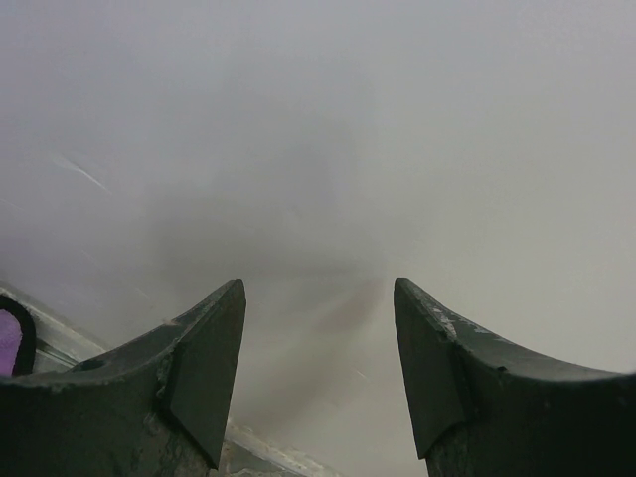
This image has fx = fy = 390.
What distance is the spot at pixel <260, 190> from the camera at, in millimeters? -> 149 mm
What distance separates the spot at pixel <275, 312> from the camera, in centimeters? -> 19.2 cm
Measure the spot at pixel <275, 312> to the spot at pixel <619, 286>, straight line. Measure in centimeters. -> 14.5 cm
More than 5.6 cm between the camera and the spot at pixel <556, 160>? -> yes
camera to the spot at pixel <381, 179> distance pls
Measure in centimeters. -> 13.7 cm
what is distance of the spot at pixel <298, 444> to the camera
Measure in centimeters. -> 27.7 cm
